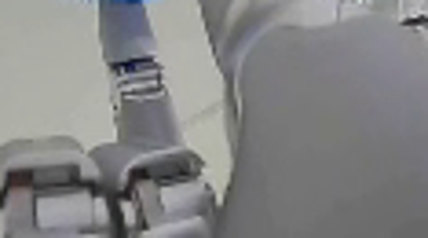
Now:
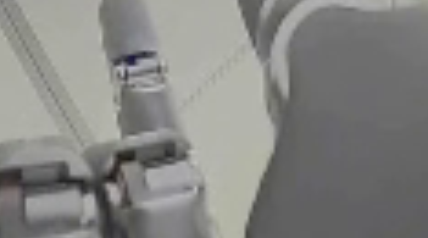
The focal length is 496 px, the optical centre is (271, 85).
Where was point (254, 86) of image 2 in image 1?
hidden
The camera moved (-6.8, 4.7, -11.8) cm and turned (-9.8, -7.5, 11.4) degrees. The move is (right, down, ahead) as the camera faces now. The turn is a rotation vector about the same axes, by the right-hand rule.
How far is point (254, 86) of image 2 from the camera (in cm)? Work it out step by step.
In image 1: hidden, so can't triangulate
Depth ≈ 137.1 cm
